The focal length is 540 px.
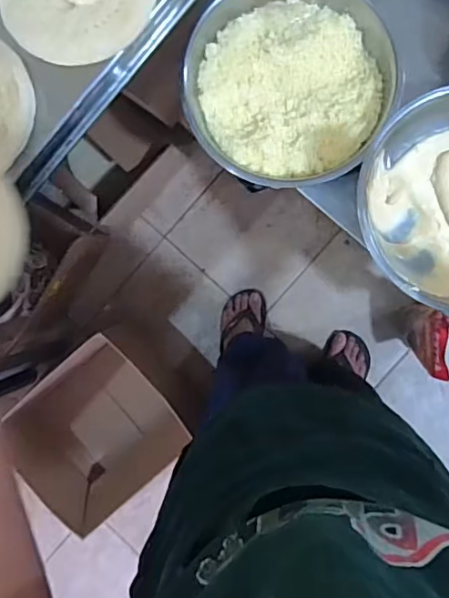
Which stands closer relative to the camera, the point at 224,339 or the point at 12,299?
the point at 12,299

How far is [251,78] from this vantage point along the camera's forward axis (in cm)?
68.2

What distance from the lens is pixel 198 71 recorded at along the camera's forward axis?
2.209 ft

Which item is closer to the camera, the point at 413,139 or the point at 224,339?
the point at 413,139

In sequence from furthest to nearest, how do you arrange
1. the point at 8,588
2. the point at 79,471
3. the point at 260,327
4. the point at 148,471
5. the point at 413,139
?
the point at 79,471, the point at 260,327, the point at 148,471, the point at 413,139, the point at 8,588

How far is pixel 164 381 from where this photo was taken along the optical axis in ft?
3.988

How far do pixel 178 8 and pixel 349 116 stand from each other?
25.6cm

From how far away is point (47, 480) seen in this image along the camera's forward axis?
1361 millimetres

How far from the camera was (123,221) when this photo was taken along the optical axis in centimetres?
129.5

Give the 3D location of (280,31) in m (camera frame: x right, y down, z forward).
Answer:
(0.073, -0.345, 0.665)

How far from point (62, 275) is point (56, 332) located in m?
0.139

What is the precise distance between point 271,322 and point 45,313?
0.519m

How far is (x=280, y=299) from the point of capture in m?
1.278

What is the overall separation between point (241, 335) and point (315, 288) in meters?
0.204

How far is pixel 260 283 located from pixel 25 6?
2.832 ft

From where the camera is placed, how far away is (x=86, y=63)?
1.639ft

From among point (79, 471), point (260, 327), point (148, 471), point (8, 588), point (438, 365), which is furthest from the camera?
point (79, 471)

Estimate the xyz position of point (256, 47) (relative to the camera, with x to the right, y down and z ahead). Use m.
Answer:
(0.042, -0.325, 0.671)

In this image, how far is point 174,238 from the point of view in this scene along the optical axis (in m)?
1.311

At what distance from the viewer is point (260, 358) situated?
3.575 feet

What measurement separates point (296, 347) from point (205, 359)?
22.1cm

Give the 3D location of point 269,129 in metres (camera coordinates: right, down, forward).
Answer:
(0.057, -0.214, 0.663)
